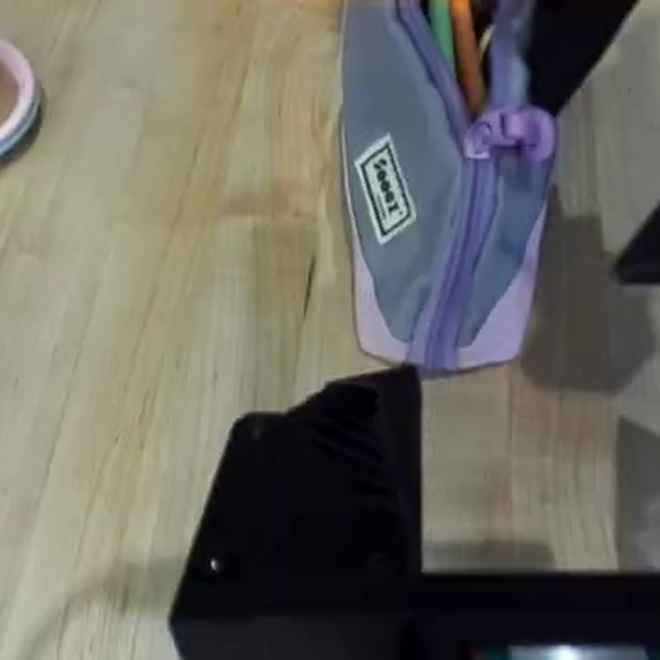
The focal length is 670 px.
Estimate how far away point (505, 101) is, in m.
0.232
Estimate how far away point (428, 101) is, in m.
0.235
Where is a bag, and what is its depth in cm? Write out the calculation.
Position in the image: (442, 204)
Edges: (450, 57), (450, 371)
Apparent size = 371 - 57 = 314 px
Real size ≈ 11.6 cm
Depth = focal length * real size / apparent size = 670 * 11.6 / 314 = 24.8 cm
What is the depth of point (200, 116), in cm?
33.4
